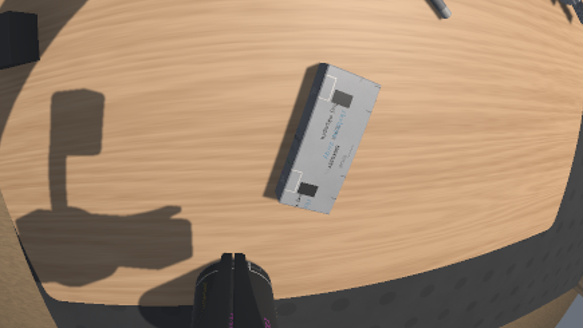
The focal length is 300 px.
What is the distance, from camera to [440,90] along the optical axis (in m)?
0.219

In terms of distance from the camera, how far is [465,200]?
10.47 inches

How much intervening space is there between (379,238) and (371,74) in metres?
0.142

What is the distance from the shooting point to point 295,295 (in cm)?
26.4

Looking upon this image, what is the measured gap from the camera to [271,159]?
0.211 m

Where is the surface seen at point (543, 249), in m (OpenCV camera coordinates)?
(0.410, 0.130, 0.353)

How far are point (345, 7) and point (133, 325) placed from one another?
343 millimetres

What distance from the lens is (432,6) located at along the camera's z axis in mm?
193

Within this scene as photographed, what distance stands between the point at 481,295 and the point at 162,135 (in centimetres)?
44.4

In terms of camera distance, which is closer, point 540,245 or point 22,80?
point 22,80

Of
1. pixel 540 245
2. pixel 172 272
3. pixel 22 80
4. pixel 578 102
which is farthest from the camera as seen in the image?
pixel 540 245

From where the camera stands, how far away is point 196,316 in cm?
18.5

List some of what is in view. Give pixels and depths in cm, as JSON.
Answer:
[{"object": "box", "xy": [326, 138], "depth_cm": 19.1}, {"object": "cube", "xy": [6, 40], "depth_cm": 11.1}]

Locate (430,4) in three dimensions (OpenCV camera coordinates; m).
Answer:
(0.111, -0.120, 0.193)

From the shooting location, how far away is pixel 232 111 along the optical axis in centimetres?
19.4

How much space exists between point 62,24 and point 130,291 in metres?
0.232

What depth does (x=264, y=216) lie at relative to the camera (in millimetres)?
226
